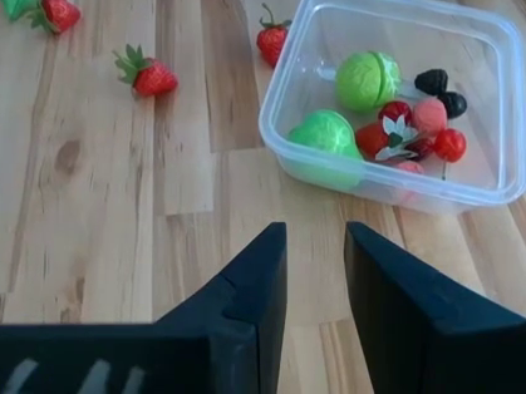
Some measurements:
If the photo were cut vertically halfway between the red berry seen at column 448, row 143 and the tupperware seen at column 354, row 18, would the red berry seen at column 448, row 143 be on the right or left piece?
Right
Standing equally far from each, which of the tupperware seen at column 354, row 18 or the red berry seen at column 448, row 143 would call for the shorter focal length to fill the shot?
The tupperware
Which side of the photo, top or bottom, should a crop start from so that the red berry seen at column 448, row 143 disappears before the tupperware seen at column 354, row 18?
Bottom
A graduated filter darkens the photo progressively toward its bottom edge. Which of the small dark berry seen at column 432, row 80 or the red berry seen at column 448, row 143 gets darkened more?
The red berry
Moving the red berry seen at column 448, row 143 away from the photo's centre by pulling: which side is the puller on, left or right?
Right
